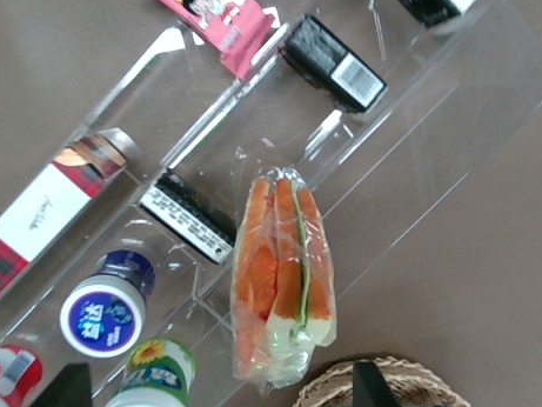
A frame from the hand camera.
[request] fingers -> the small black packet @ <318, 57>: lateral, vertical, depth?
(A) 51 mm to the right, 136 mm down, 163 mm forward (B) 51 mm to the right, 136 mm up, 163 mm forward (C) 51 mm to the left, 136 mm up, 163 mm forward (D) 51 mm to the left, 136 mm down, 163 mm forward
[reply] B
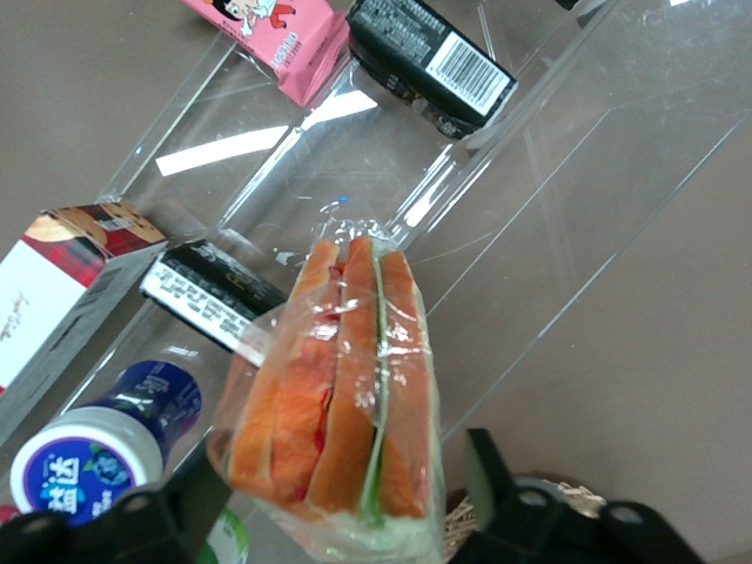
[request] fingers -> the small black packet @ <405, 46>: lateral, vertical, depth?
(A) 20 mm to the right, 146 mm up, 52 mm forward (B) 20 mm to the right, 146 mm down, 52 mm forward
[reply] A
